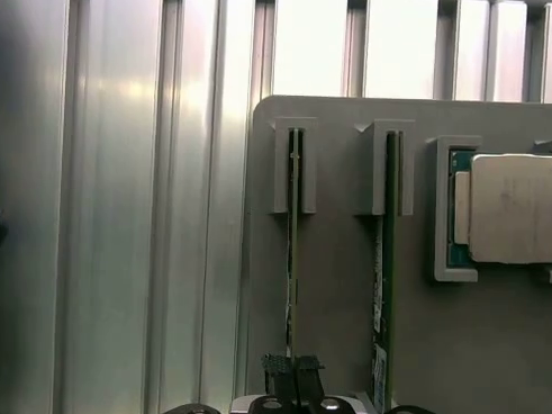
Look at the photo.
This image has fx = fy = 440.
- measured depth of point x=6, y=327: 186 mm.
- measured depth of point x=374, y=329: 180 mm.
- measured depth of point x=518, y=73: 197 mm.
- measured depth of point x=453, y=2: 201 mm.
